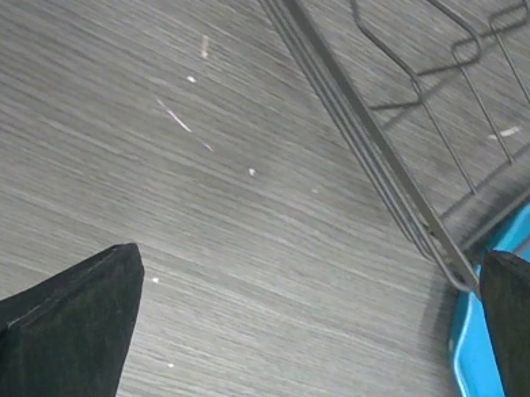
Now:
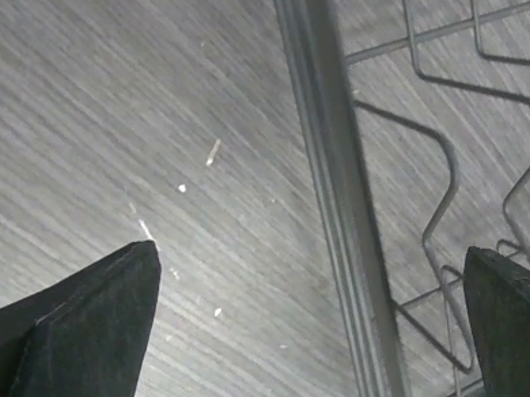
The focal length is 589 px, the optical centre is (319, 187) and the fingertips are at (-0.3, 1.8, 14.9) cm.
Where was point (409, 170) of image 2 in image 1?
[362, 22]
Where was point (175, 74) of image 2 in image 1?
out of view
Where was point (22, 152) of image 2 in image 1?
[70, 79]
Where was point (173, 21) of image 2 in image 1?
out of view
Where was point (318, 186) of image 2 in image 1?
[295, 54]
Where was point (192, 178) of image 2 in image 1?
[196, 70]
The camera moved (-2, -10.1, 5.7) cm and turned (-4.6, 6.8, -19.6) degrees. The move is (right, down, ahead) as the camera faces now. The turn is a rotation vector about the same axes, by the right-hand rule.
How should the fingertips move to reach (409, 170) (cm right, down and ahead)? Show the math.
In image 1: (362, 22)
Lens distortion: small
With the camera's turn undone = (362, 22) rotated by (4.6, -6.8, 19.6) degrees = (355, -15)
Parallax in y = -15 - 170 = -185 px
Pixels from centre = -15 - 187 = -202 px
Depth = (focal length * move down - pixels from centre * move ahead) / parallax = (589 * (-10.1) - (-202) * 5.7) / (-185) = (-5948.9 - (-1151.4)) / (-185) = -4797.5 / (-185) = 25.9 cm
Right of the camera = (x - centre x) * depth / focal length = (409 - 319) * 25.9 / 589 = 4.0 cm
Down from the camera = (y - centre y) * depth / focal length = (170 - 187) * 25.9 / 589 = -0.7 cm
Offset = (right, down, depth) - fingertips = (4.0, -0.7, 25.9) - (-0.3, 1.8, 14.9) = (4.3, -2.5, 11.0) cm
Would closing now pinch that exact spot? no
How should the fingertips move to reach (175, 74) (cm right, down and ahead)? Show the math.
In image 1: out of view, so can't triangulate
Depth by eye ~ 21.0 cm
Right of the camera = (x - centre x) * depth / focal length = (175 - 319) * 21.0 / 589 = -5.1 cm
Down from the camera = (y - centre y) * depth / focal length = (74 - 187) * 21.0 / 589 = -4.0 cm
Offset = (right, down, depth) - fingertips = (-5.1, -4.0, 21.0) - (-0.3, 1.8, 14.9) = (-4.8, -5.8, 6.1) cm
Would closing now pinch that exact spot? no
